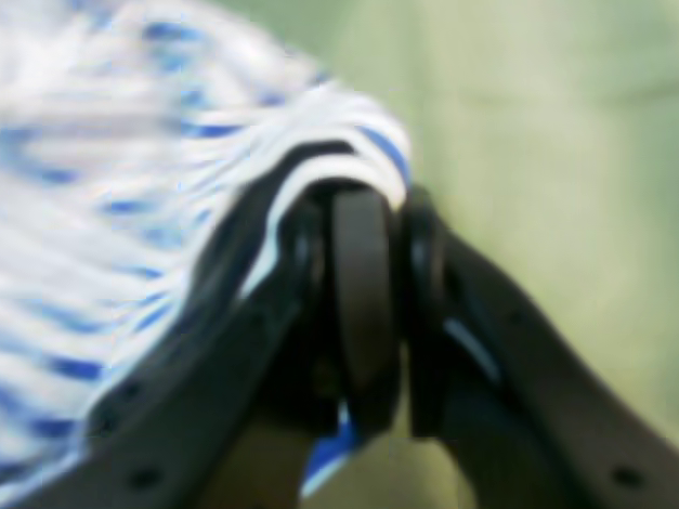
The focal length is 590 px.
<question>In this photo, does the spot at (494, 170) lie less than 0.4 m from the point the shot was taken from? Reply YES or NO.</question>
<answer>YES.</answer>
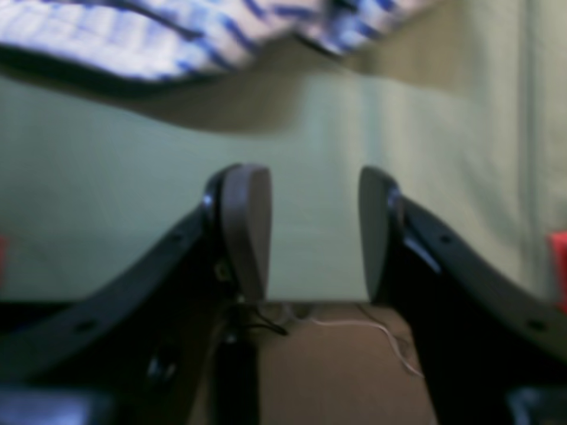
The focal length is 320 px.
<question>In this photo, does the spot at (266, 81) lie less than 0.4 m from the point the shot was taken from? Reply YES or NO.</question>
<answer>YES.</answer>
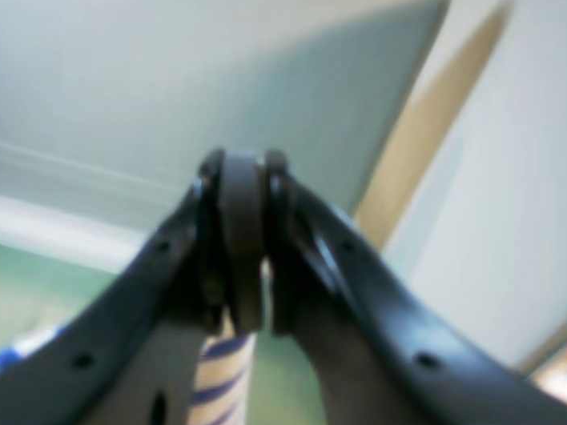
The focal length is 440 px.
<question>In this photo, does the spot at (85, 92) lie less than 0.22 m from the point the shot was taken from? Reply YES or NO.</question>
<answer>NO.</answer>
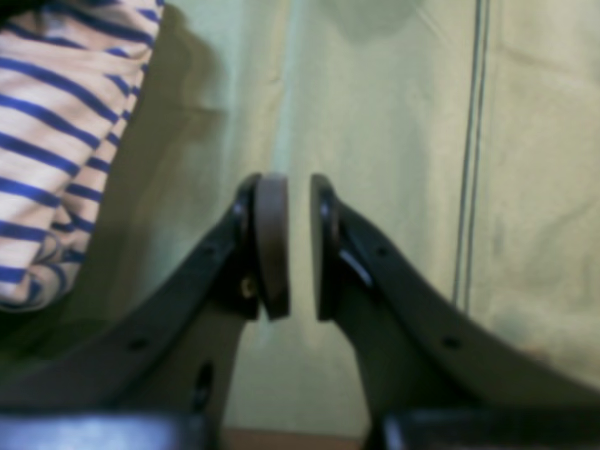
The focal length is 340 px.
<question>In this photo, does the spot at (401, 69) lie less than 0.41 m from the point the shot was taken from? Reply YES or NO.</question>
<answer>YES.</answer>
